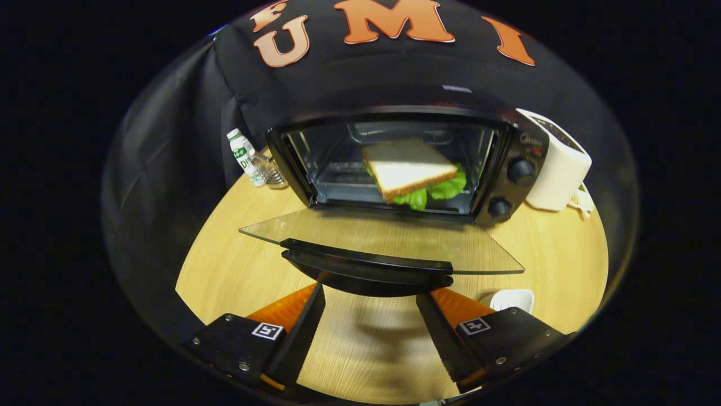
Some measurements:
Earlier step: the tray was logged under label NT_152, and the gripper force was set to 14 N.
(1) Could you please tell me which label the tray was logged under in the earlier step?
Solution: NT_152
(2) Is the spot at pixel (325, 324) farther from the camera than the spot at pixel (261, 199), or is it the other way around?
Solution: spot at pixel (261, 199)
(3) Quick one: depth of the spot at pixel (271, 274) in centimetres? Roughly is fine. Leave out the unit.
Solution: 26
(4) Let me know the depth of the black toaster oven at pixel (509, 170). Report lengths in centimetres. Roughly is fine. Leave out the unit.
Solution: 14
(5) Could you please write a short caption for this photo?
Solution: A gripper faces an open appliance with food inside, on a wooden table against a dark backdrop.
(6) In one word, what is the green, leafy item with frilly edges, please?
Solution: Lettuce
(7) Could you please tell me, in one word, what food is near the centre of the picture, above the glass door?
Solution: Sandwich
